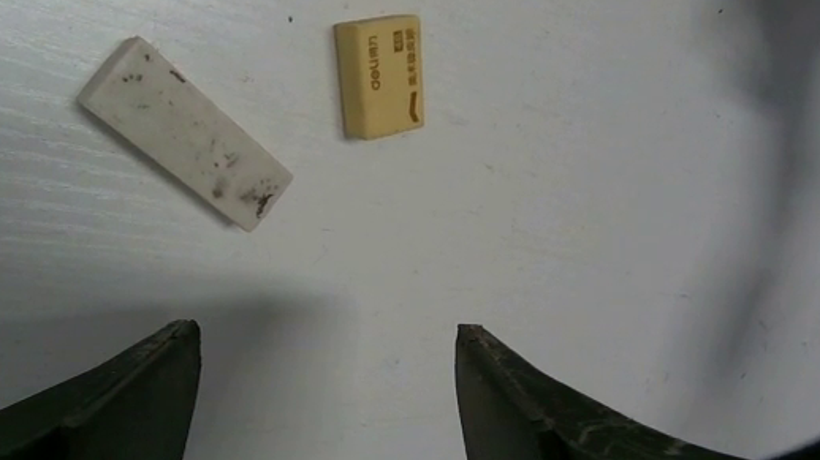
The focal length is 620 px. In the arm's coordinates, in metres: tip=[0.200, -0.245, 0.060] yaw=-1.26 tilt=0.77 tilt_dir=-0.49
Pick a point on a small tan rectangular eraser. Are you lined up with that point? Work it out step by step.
Small tan rectangular eraser: pixel (379, 75)
Going straight down, the gripper lands at: (239, 274)
Error right in the image ≈ 0.040 m
Error up in the image ≈ 0.056 m
Image right, in the arm's axes = (cos(yaw), sin(yaw)) = (cos(-1.26), sin(-1.26)) = (0.306, -0.952)
Image up, in the arm's axes = (-sin(yaw), cos(yaw)) = (0.952, 0.306)
Move = error right * image right + error up * image up = 0.040 * (0.306, -0.952) + 0.056 * (0.952, 0.306) = (0.066, -0.021) m
New position = tip + move = (0.200, -0.245) + (0.066, -0.021) = (0.266, -0.266) m
Length of the move = sqrt(0.066^2 + (-0.021)^2) = 0.069 m
Lined up (within 0.02 m)? 0.069 >= 0.02, so no
